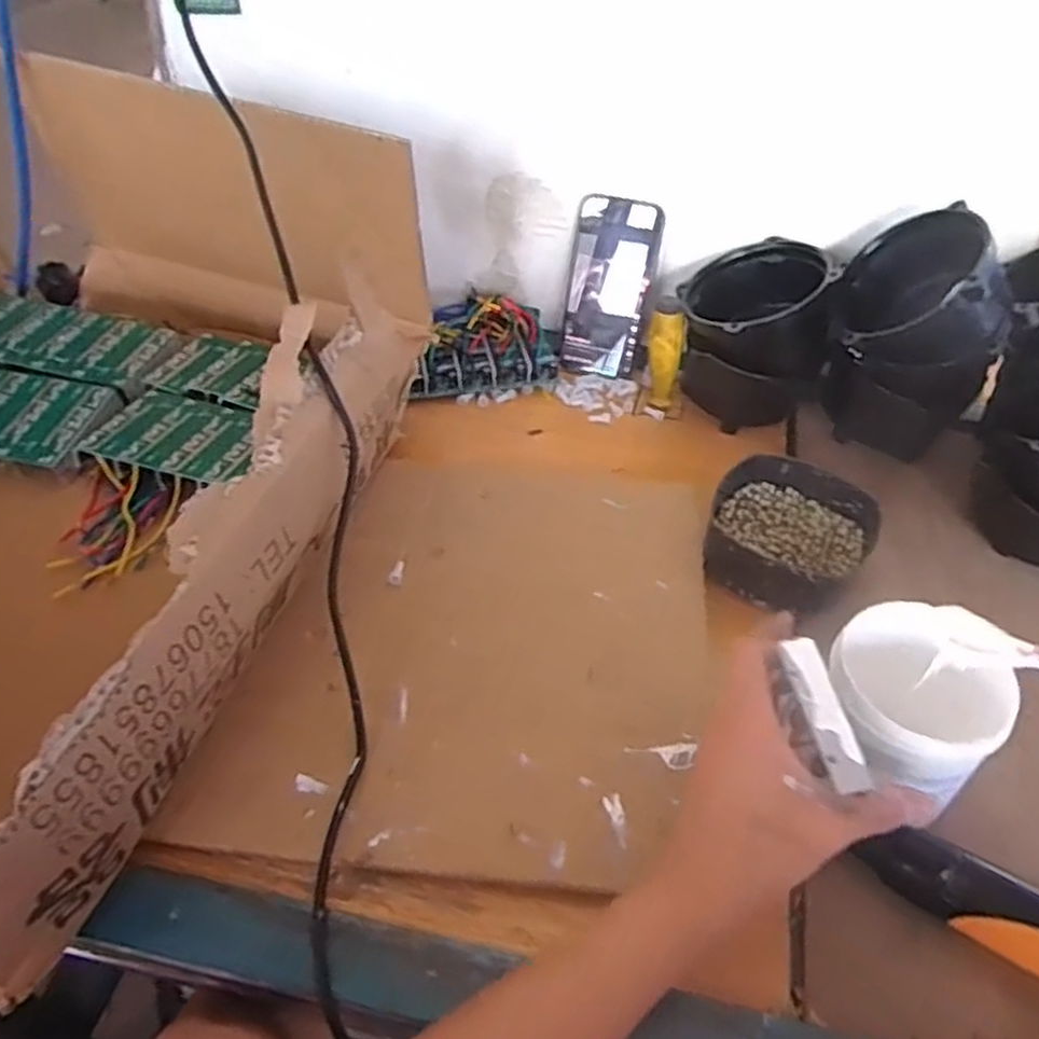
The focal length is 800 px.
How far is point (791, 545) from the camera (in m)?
0.589
